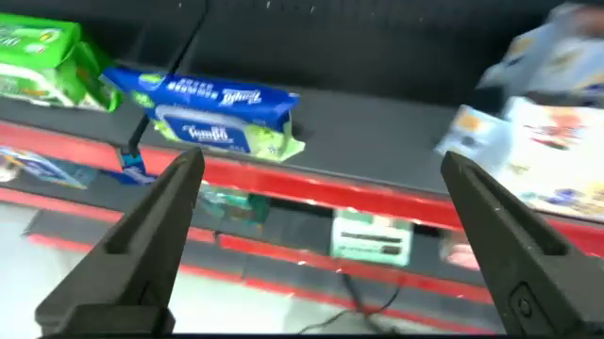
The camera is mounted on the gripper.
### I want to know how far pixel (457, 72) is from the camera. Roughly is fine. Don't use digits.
Forty-five centimetres.

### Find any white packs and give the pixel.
(557, 150)

